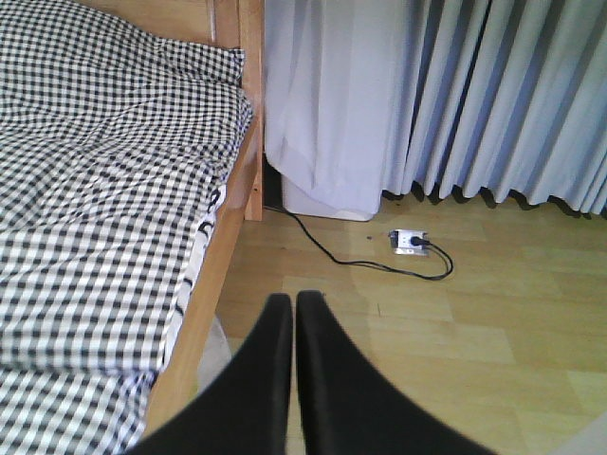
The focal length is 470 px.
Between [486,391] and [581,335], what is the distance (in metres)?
0.411

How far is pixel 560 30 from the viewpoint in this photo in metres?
1.357

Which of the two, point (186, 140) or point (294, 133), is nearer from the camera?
point (186, 140)

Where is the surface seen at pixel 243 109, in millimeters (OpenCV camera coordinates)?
(-127, -249, 1202)

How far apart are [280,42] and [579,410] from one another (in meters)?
1.240

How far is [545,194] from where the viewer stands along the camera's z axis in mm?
1691

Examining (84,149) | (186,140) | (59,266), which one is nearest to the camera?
(59,266)

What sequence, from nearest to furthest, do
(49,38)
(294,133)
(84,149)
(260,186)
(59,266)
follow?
(59,266) → (84,149) → (49,38) → (294,133) → (260,186)

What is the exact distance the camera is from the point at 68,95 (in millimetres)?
1154

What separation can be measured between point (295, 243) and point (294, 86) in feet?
1.652

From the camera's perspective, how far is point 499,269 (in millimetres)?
1499

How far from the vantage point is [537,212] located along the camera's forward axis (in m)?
1.762

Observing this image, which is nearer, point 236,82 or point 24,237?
point 24,237

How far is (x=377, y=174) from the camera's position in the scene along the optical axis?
1501mm

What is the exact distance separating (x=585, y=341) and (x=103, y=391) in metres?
1.292

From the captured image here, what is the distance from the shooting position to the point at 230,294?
1.358m

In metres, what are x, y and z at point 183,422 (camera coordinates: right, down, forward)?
(-0.016, 0.032, 0.070)

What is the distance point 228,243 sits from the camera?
3.782ft

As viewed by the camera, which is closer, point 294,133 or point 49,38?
point 49,38

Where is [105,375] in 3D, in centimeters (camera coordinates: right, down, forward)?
(-23.7, 21.4, 60.0)

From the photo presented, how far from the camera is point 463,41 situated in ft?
4.653

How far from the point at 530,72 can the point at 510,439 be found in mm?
1041

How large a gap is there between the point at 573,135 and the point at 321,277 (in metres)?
0.939
